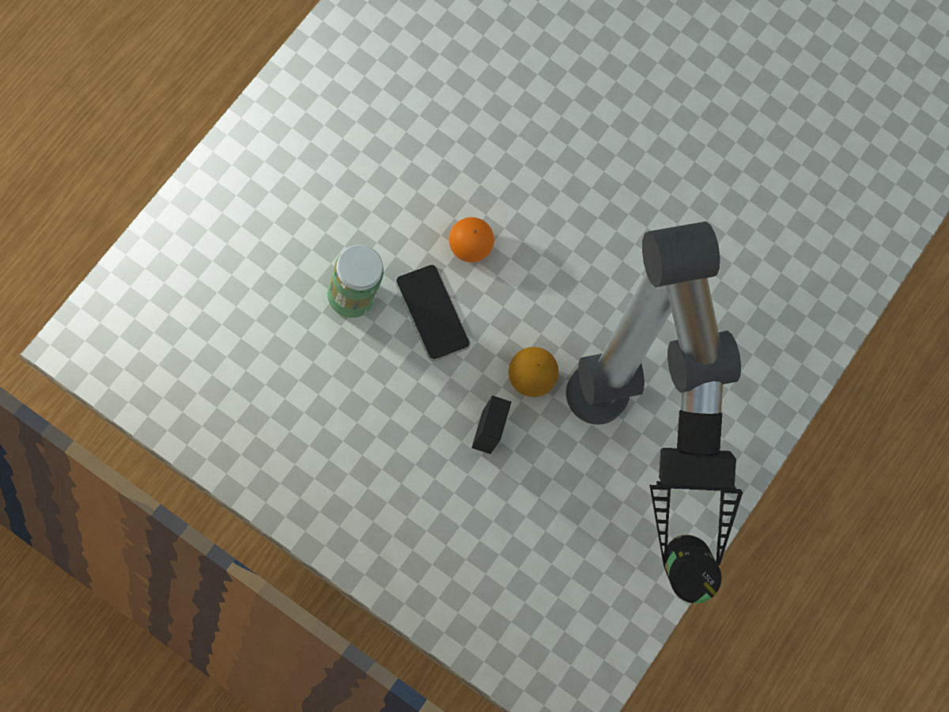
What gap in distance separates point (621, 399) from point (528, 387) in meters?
0.156

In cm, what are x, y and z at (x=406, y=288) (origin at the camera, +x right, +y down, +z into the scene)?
(-10.8, -10.8, 306.0)

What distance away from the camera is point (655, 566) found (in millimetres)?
3001

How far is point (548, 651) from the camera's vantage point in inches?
115.53

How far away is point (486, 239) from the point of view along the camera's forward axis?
10.002 ft

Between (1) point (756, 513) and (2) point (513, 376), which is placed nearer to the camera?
(2) point (513, 376)

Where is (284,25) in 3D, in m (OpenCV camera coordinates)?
(-0.392, -0.680, 3.938)

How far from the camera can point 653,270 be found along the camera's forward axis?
2540 mm

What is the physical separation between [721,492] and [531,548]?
0.377m

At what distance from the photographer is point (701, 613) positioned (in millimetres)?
3717

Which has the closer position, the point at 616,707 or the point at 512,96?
the point at 616,707

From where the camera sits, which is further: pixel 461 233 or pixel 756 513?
pixel 756 513

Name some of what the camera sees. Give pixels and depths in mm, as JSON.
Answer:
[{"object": "phone", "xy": [432, 312], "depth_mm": 3055}, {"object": "box", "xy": [491, 425], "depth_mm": 2927}]

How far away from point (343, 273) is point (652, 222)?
56.9 cm

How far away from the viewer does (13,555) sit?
353.8 cm

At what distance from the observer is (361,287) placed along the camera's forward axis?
2905 millimetres

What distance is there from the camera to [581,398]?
302.5 cm

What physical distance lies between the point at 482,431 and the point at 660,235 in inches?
21.34
